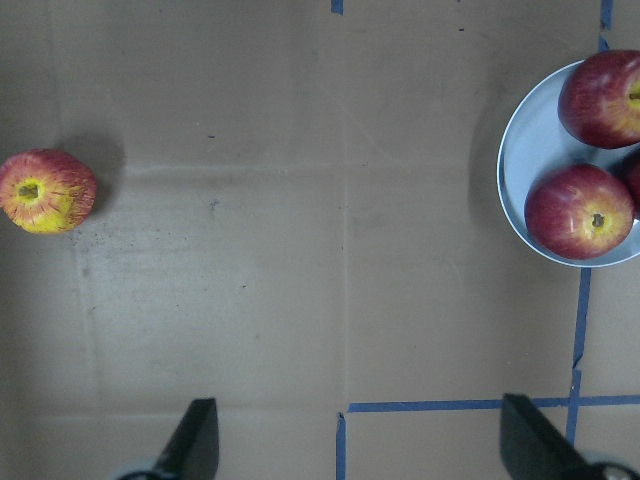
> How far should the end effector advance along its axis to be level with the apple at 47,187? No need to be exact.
roughly 21 cm
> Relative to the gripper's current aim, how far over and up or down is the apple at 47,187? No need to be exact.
23 cm to the left, 8 cm up
